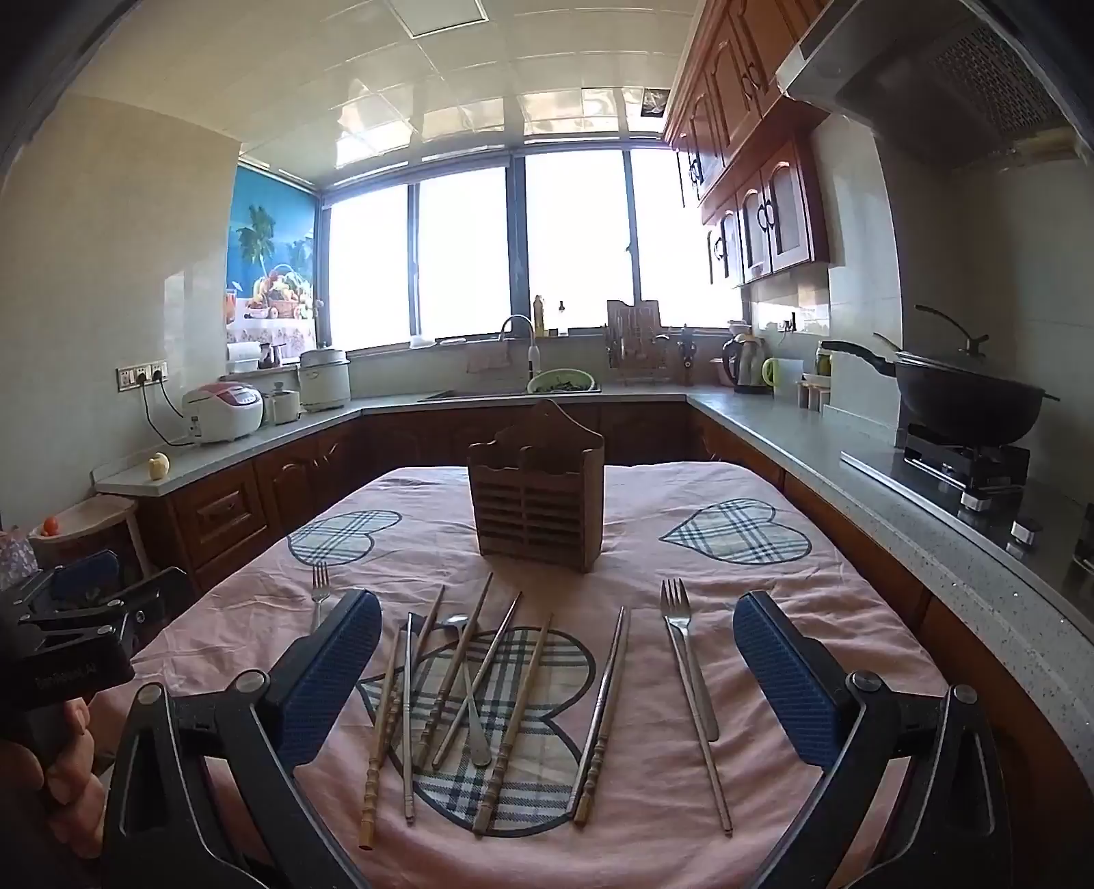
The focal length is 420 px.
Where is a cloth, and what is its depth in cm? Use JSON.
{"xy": [684, 806], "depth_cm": 18.2}
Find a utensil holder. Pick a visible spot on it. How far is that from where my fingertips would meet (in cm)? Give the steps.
Where the fingertips would meet: pixel (559, 585), depth ≈ 12.9 cm
Utensil holder: pixel (537, 502), depth ≈ 47.1 cm
Ahead = object depth − fingertip depth = 47.1 − 12.9 = 34.2 cm
Right of the fingertips ≈ -2.1 cm
Down from the fingertips ≈ 0.1 cm
Total distance = √(ahead² + right² + down²) = √(34.2² + (-2.1)² + 0.1²) = 34.3 cm
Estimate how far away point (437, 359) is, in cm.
227.2
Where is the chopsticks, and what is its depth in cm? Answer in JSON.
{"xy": [513, 725], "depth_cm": 25.6}
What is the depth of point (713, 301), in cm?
217.4
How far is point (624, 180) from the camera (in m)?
2.038
